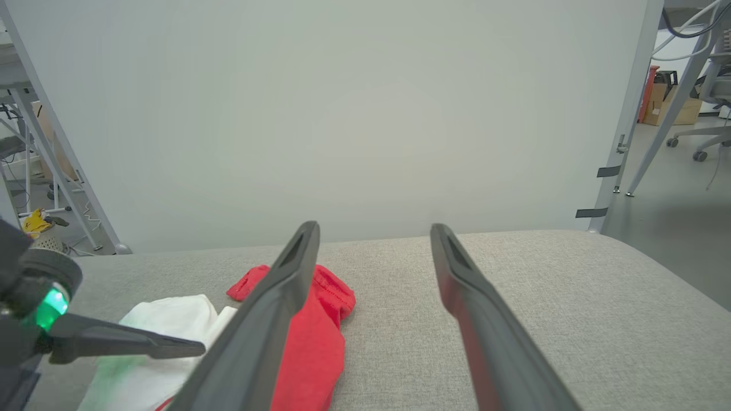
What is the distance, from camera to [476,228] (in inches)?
24.76

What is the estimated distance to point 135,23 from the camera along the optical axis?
0.500m

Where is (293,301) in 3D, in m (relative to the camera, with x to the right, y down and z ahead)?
(-0.021, 0.029, 0.083)

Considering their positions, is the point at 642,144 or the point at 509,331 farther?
the point at 642,144

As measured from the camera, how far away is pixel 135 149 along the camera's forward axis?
616 mm

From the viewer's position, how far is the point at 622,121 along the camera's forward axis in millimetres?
505

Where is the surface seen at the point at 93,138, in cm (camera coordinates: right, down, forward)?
(-61.7, -15.2, 61.3)

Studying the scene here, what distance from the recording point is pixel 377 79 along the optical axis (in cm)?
51.0

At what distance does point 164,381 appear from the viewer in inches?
7.40

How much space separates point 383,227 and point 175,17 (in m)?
0.573

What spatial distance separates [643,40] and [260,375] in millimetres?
699

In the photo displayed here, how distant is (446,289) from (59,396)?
1.125ft

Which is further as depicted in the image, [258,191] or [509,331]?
[258,191]

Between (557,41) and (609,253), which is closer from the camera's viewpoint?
(609,253)

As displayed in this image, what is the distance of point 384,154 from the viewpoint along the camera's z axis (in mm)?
571

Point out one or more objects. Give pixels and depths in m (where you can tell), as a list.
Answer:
- office chair [718, 91]
- pale wall panel [342, 115]: 0.543 m
- garment [312, 342]: 0.208 m

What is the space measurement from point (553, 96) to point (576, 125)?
0.251ft

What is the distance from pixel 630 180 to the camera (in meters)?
1.410
